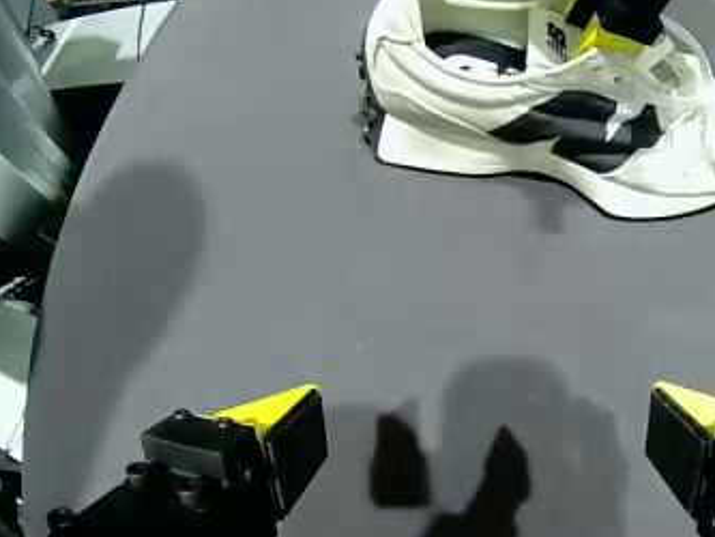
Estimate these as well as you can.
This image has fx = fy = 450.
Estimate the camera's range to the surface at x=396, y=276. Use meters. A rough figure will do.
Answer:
0.27 meters
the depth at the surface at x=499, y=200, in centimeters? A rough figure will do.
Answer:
27 centimeters
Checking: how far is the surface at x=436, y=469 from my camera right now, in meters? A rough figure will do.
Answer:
0.23 meters
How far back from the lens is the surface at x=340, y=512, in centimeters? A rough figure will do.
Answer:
23 centimeters
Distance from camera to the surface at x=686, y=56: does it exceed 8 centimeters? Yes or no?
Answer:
Yes
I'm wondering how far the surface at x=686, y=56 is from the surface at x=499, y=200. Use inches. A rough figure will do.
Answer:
6 inches
